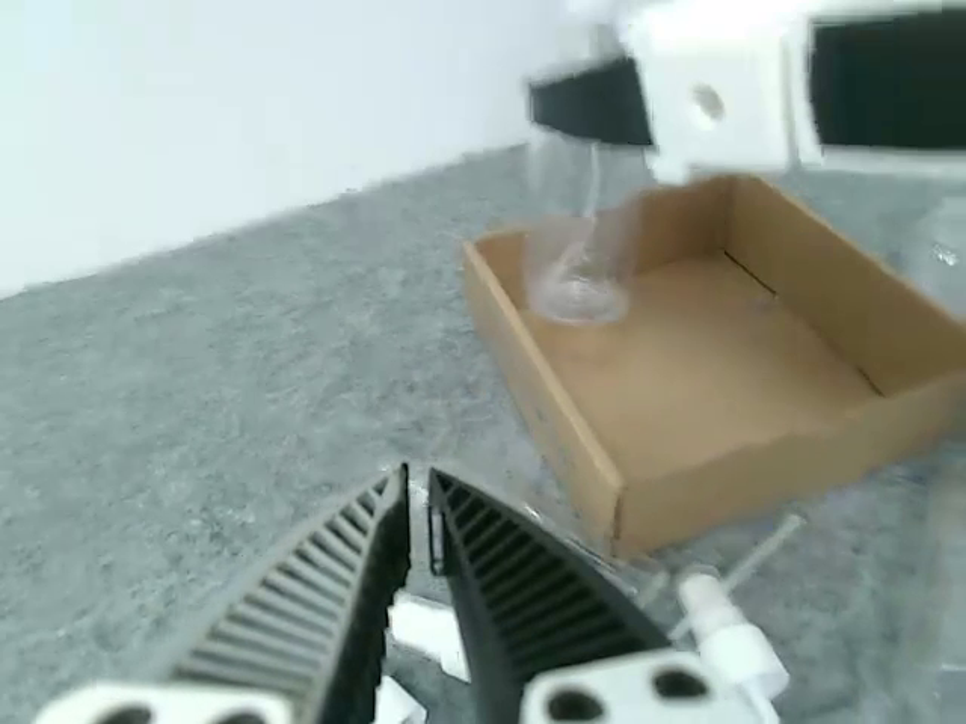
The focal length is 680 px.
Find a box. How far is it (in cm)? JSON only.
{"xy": [711, 362], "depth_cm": 34.3}
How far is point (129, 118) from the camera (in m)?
0.42
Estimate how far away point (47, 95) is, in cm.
39.3
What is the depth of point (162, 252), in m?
0.44
